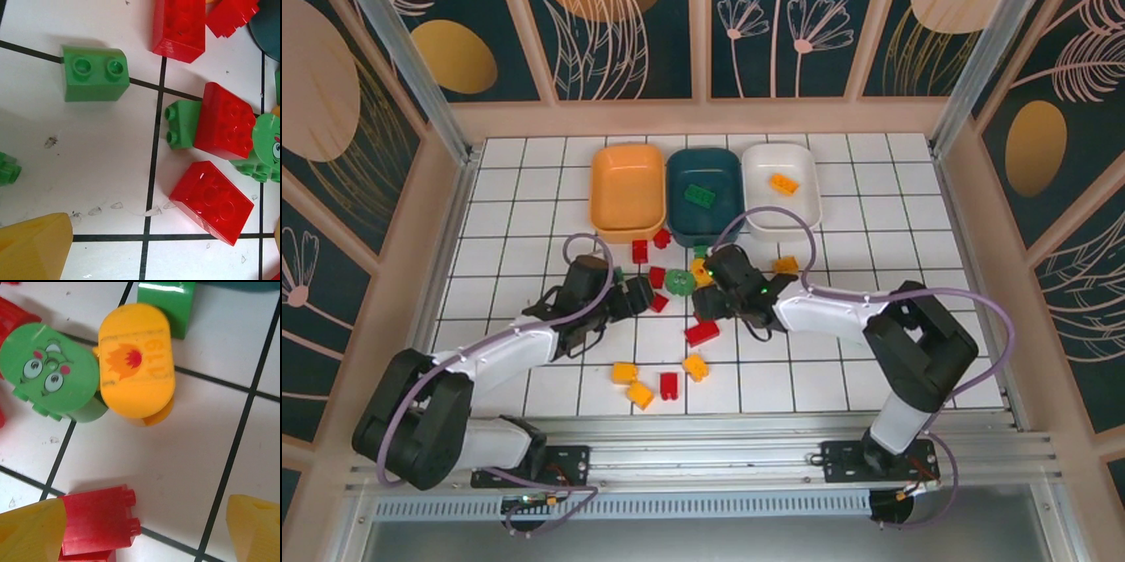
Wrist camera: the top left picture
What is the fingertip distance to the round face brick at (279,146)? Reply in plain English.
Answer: Approximately 109 mm.
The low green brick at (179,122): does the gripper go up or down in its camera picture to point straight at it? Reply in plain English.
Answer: Direction: up.
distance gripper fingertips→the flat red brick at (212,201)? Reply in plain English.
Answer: approx 57 mm
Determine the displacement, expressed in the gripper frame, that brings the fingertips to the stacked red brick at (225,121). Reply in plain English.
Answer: 32 mm right, 20 mm up and 64 mm forward.
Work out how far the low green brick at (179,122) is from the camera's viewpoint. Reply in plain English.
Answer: It's 149 mm away.
